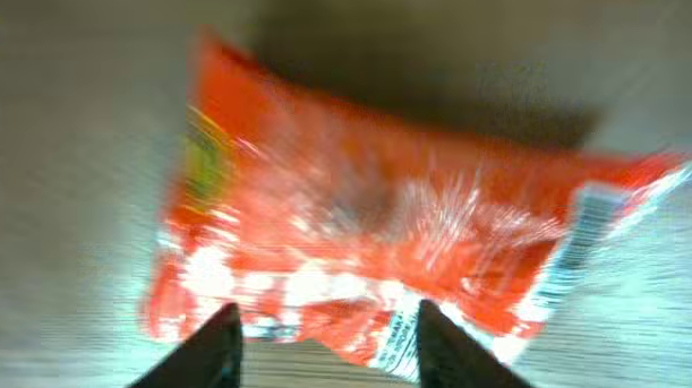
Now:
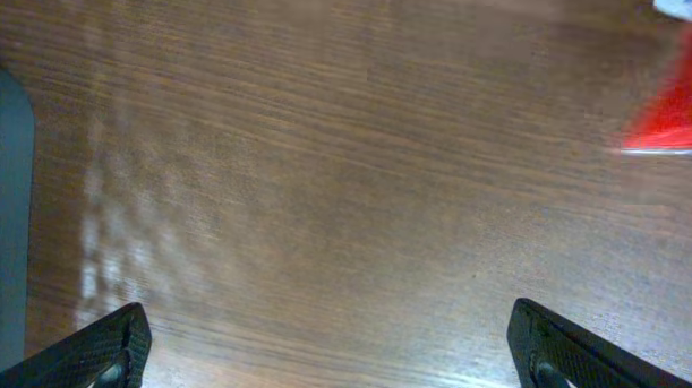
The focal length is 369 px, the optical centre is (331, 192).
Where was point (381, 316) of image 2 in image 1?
[78, 297]
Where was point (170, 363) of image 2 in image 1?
out of view
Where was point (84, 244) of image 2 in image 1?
out of view
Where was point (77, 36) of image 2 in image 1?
out of view
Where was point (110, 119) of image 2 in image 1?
out of view
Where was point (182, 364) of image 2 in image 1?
out of view
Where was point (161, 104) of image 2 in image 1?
out of view
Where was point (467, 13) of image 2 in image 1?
out of view
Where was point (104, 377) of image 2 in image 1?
on the gripper
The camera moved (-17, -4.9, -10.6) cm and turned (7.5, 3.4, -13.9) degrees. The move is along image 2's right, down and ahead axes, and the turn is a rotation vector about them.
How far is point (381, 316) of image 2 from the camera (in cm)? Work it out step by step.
Match in image 1: (78, 297)
Lens distortion: small
With the camera's turn undone = (78, 297) rotated by (-7.5, -3.4, 13.9) degrees = (8, 284)
Parallax in x = 8 - 381 = -373 px
Pixels from centre = 8 - 331 = -323 px
Depth = (focal length * move right - pixels from centre * move ahead) / parallax = (369 * (-17) - (-323) * (-10.6)) / (-373) = (-6273 - 3423.8) / (-373) = -9696.8 / (-373) = 26.0 cm
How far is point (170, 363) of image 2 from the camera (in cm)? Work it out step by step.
Match in image 1: out of view, so can't triangulate
Depth by eye: about 29.0 cm
